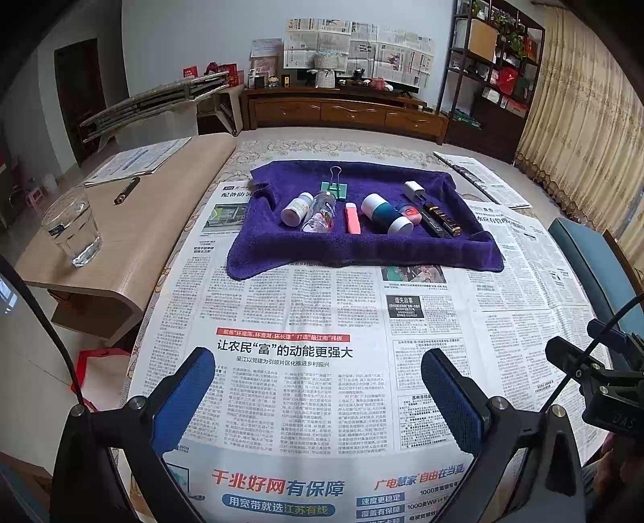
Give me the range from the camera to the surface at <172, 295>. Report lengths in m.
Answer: The depth is 0.259 meters.
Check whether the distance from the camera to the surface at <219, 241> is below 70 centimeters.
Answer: Yes.
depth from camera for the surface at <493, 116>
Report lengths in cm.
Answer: Its depth is about 161.1 centimeters.
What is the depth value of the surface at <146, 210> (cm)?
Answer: Around 29.7 centimeters.
